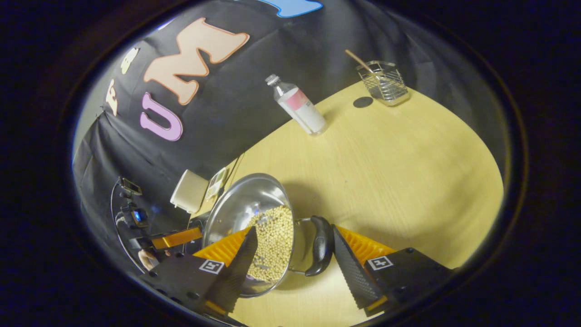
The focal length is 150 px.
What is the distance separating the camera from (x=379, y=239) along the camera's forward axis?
5.53 inches

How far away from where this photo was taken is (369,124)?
0.264m

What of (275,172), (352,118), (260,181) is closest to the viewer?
(260,181)

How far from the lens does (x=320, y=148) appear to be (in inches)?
12.62

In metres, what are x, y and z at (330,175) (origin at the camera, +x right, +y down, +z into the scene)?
(0.071, 0.017, 0.259)

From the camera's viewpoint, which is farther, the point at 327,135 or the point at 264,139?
the point at 264,139

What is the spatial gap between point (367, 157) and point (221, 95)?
0.492 metres

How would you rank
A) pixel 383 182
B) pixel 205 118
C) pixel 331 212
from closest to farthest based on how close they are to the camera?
pixel 383 182, pixel 331 212, pixel 205 118

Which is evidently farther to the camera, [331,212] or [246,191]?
[246,191]

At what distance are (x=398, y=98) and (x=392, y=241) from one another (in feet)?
0.989

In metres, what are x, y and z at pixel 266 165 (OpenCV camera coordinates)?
(-0.073, -0.005, 0.428)

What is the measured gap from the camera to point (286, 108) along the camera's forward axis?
30.2 centimetres

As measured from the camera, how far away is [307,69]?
0.353 meters

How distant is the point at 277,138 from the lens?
0.495 meters

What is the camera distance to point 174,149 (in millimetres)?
594

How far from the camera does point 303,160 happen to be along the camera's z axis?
1.092ft

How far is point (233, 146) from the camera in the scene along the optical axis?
608 mm

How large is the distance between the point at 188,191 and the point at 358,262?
79.5 centimetres

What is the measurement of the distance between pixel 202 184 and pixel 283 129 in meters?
0.576

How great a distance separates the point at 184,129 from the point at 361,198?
0.703 meters

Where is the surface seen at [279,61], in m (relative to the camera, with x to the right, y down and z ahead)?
(-0.036, -0.359, 0.329)

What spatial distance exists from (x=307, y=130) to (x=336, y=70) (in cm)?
26.6

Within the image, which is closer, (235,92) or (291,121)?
(235,92)
